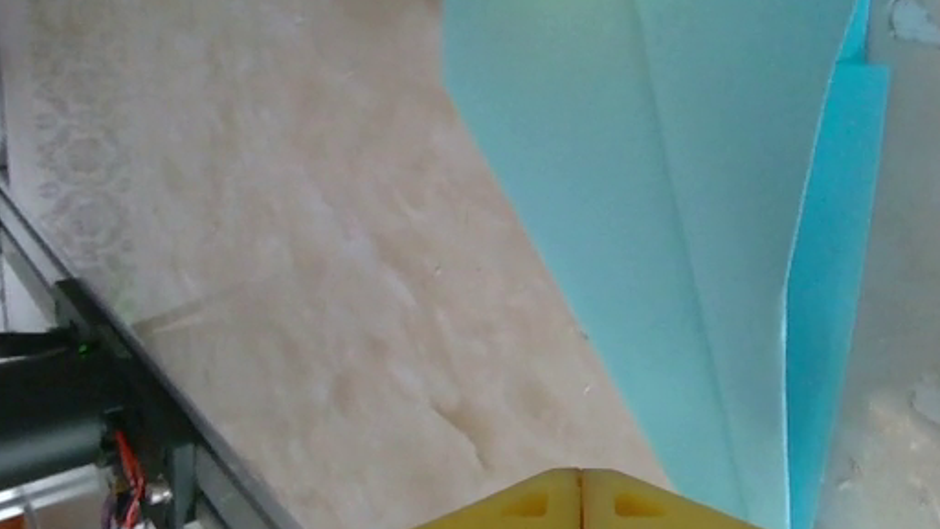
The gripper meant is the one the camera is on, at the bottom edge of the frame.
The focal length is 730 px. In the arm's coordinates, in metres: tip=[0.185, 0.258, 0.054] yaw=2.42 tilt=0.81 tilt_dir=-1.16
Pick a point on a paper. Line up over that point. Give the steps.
Paper: pixel (726, 61)
Spot straight below the gripper: (760, 410)
Offset right in the picture ≈ -0.008 m
Offset up in the picture ≈ 0.060 m
Picture right, in the arm's axes = (cos(yaw), sin(yaw)) = (cos(2.42), sin(2.42)) = (-0.751, 0.661)
Picture up, in the arm's axes = (-sin(yaw), cos(yaw)) = (-0.661, -0.751)
Move = offset right × picture right + offset up × picture up = -0.008 × (-0.751, 0.661) + 0.060 × (-0.661, -0.751) = (-0.034, -0.050) m
Goal = tip + move = (0.185, 0.258) + (-0.034, -0.050) = (0.151, 0.208) m
Distance to move = √((-0.034)² + (-0.050)²) = 0.060 m
Lined up already (within 0.02 m)? 0.060 ≥ 0.02, so no
